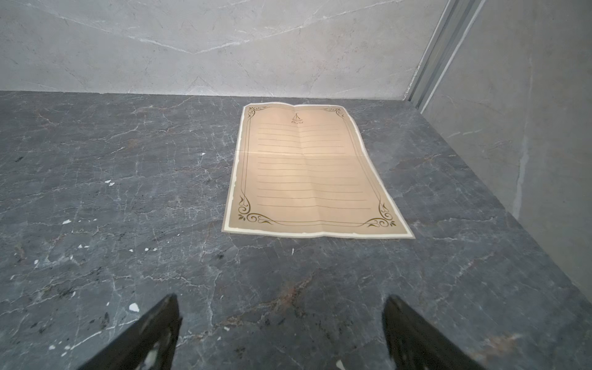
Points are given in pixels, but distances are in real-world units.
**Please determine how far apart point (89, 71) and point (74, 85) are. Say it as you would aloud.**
Five centimetres

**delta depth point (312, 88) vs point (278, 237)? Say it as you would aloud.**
Twenty-two centimetres

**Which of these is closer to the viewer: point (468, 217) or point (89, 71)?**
Point (468, 217)

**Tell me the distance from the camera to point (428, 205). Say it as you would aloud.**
Twenty-four centimetres

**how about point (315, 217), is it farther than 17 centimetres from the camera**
Yes

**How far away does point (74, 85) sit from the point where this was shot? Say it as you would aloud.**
Thirty-nine centimetres

